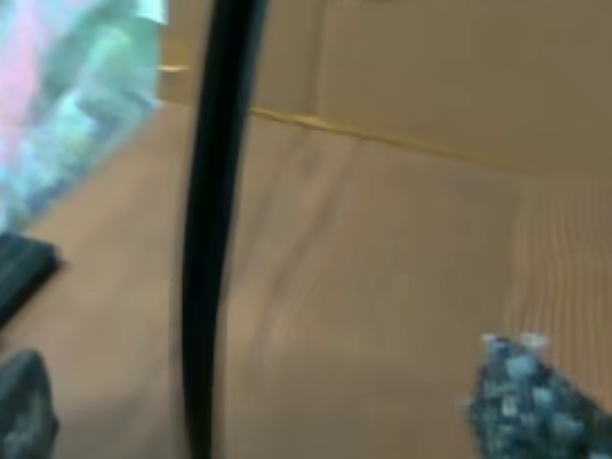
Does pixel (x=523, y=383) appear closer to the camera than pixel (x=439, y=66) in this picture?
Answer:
Yes.
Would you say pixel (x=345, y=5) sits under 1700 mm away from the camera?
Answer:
Yes.
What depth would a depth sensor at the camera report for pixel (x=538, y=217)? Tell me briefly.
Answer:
Pixel (x=538, y=217) is at a depth of 782 mm.
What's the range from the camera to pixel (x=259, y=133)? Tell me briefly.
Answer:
The estimated depth of pixel (x=259, y=133) from the camera is 892 mm.
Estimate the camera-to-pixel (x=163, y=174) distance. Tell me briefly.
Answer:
Along the camera's viewing axis, pixel (x=163, y=174) is 798 mm out.
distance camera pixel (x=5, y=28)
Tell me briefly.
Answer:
Pixel (x=5, y=28) has a depth from the camera of 995 mm.
